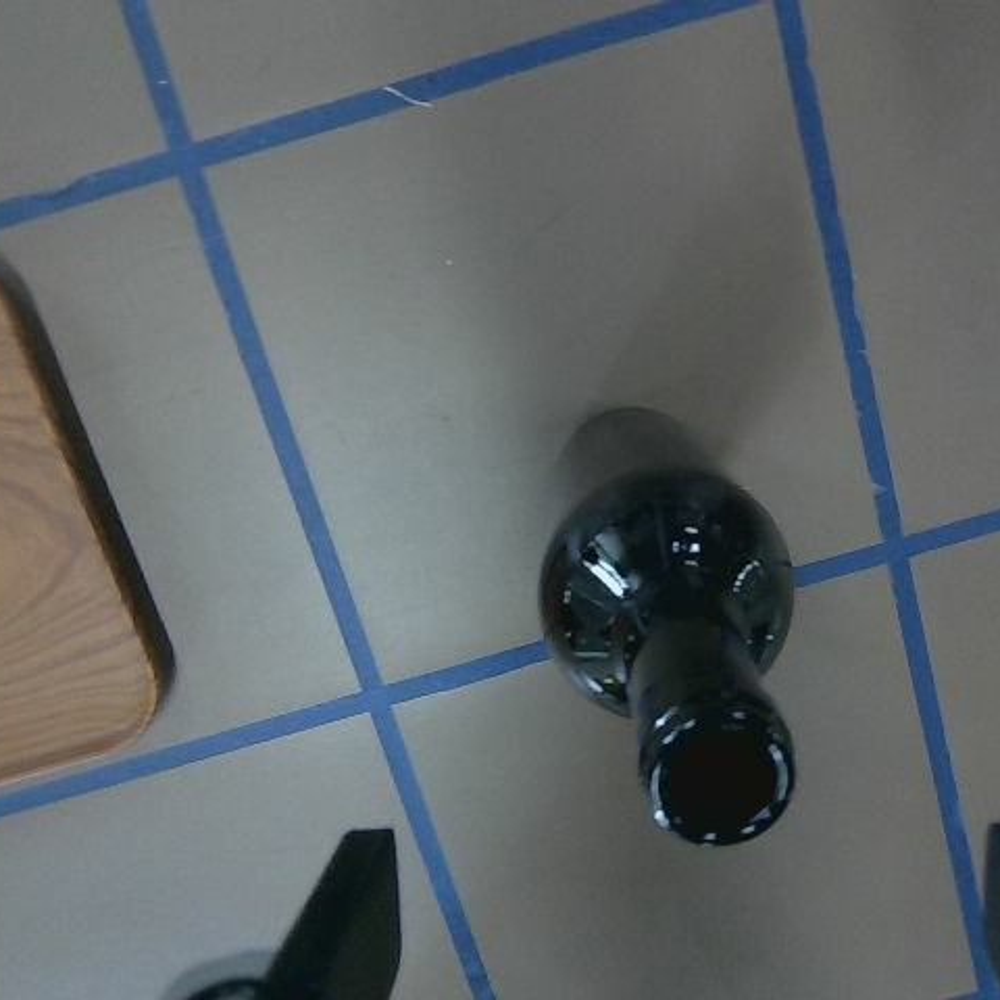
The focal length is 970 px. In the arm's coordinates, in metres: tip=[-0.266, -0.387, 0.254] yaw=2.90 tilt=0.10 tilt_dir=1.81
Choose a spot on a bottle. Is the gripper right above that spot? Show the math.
Bottle: at (667, 582)
Going straight down, the gripper lands at: (673, 797)
Gap right in the image ≈ 0.006 m
Gap up in the image ≈ 0.020 m
Image right, in the arm's axes = (cos(yaw), sin(yaw)) = (cos(2.90), sin(2.90)) = (-0.971, 0.239)
Image up, in the arm's axes = (-sin(yaw), cos(yaw)) = (-0.239, -0.971)
Move = gap right × image right + gap up × image up = 0.006 × (-0.971, 0.239) + 0.020 × (-0.239, -0.971) = (-0.011, -0.018) m
Goal = tip + move = (-0.266, -0.387) + (-0.011, -0.018) = (-0.277, -0.405) m
Length of the move = √((-0.011)² + (-0.018)²) = 0.021 m
Lined up (within 0.02 m)? 0.021 ≥ 0.02, so no
